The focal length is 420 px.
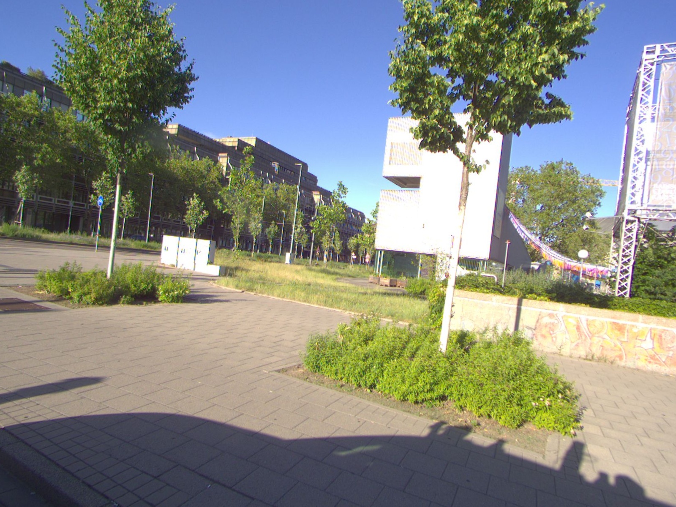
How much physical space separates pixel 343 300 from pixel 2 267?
9.85 m

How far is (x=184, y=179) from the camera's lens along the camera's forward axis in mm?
74805

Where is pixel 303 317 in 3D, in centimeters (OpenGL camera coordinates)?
(-73, -129, -863)

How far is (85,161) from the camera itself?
222 feet

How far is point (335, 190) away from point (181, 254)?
20.8m

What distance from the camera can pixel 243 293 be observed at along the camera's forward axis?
1166 centimetres

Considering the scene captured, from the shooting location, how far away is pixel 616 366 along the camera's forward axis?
24.2 ft

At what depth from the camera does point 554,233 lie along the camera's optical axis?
65.6 metres

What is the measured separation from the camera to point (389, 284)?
28313 mm

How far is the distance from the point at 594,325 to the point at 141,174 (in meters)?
69.3

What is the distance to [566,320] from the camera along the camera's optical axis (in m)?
7.89

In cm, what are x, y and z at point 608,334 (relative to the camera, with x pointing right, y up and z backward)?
(491, -142, -755)

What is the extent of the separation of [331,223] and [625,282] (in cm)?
2505

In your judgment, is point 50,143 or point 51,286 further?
point 50,143

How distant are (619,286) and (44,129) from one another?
62.6m

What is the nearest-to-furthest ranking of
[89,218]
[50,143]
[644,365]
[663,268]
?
[644,365] < [663,268] < [50,143] < [89,218]

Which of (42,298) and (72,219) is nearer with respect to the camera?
(42,298)

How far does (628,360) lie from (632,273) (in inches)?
272

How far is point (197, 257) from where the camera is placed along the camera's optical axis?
19.1m

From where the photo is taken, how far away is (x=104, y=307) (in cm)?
747

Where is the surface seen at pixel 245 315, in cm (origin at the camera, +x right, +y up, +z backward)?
(-182, -117, -814)

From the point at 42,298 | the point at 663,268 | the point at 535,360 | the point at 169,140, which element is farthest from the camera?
the point at 663,268

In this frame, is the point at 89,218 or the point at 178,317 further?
the point at 89,218
